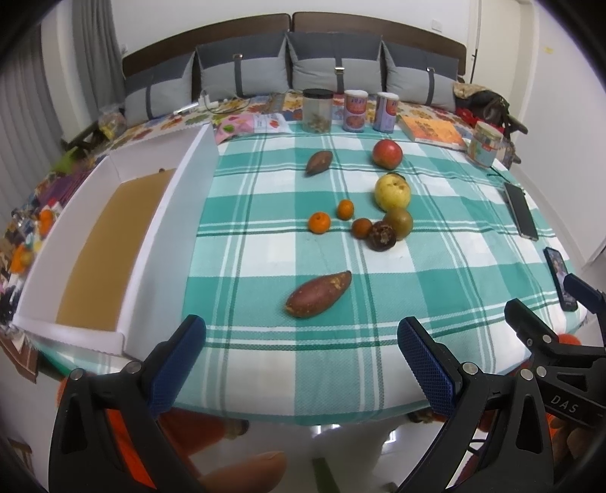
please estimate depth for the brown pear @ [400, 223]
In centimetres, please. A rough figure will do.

31

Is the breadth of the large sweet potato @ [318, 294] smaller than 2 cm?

No.

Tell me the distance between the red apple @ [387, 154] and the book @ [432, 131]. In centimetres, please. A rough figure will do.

33

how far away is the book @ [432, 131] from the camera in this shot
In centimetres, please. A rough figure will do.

58

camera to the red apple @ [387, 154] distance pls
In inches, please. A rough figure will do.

17

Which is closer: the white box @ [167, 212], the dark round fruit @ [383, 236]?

white box

